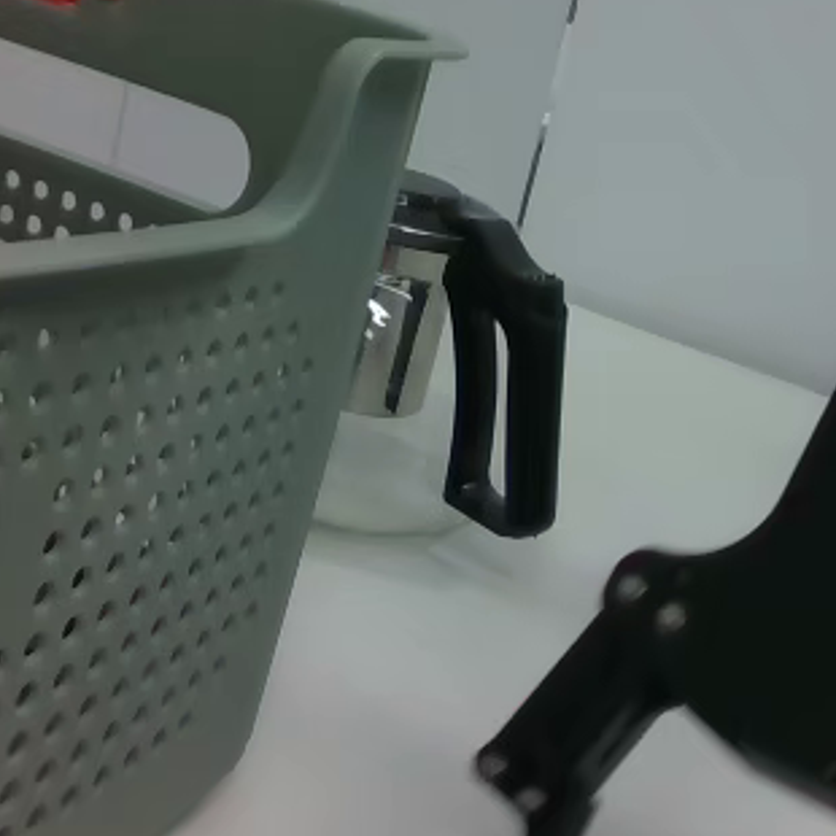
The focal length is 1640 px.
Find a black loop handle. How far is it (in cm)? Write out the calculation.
Position in the image: (497, 287)
Edges: (502, 218), (508, 534)
Size in the image = √((508 − 502)² + (534 − 218)²) = 316 px
True size ≈ 11.0 cm
Distance = focal length × true size / size in the image = 1640 × 11.0 / 316 = 57.1 cm
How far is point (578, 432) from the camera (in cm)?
75.8
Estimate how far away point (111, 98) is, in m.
0.654
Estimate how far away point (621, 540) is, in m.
0.641
